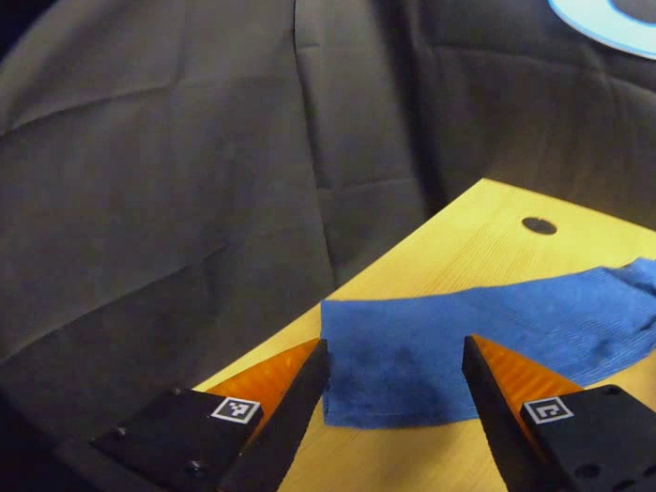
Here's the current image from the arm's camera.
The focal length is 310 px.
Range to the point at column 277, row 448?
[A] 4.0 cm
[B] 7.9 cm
B
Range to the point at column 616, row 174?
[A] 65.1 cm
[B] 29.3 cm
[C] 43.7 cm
B
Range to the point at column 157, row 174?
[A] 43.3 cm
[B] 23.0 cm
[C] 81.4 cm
A
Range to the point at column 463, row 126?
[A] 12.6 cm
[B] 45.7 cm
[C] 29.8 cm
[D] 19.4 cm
B
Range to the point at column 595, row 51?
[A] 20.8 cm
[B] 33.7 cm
A
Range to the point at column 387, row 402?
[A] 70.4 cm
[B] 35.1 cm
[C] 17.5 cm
C
